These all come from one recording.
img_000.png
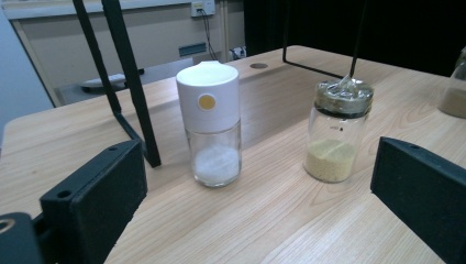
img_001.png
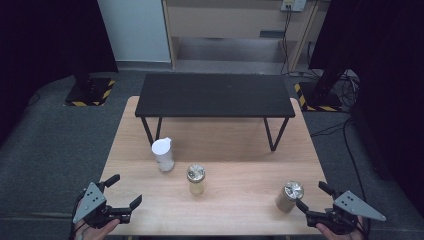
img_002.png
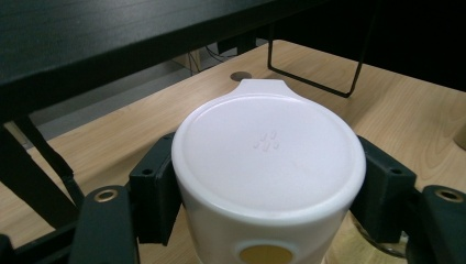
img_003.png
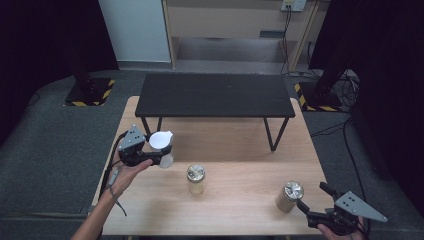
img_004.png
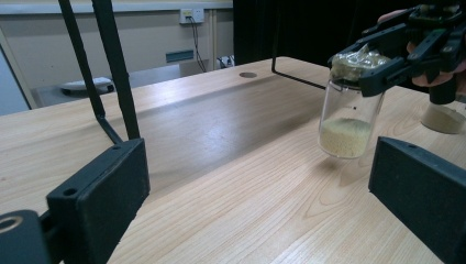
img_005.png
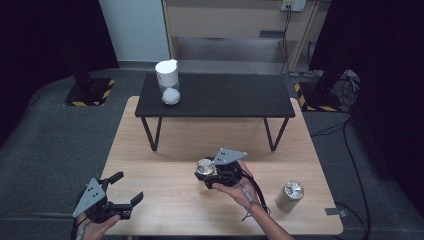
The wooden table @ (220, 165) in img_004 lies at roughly 35 centimeters from the camera.
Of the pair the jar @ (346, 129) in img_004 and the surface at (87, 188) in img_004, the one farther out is the jar @ (346, 129) in img_004.
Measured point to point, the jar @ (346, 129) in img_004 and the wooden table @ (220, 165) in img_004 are 17 centimeters apart.
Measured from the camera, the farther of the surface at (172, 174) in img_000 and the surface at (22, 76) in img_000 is the surface at (22, 76) in img_000.
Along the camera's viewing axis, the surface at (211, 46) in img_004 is 189 centimeters out.
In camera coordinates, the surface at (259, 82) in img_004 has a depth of 66 centimeters.
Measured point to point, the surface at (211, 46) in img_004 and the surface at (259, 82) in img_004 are 137 centimeters apart.
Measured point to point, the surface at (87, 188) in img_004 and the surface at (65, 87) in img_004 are 231 centimeters apart.
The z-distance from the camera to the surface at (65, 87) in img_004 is 192 centimeters.
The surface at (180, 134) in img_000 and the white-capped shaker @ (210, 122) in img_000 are 18 centimeters apart.
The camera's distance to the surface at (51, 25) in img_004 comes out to 126 centimeters.
